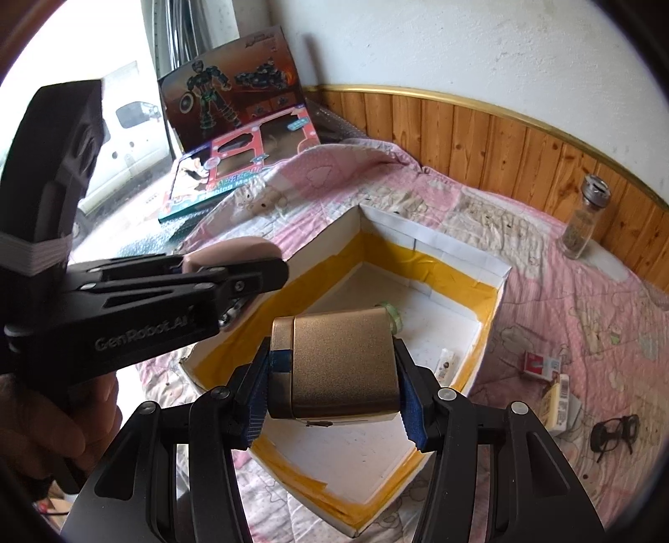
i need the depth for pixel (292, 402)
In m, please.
0.089 m or so.
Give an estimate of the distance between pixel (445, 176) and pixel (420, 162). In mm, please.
Approximately 87 mm.
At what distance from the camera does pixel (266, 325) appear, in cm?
30.5 cm.
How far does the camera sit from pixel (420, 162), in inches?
25.3 in, roughly.
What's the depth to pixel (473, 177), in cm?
55.2 cm from the camera.
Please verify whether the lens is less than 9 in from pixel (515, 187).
No.
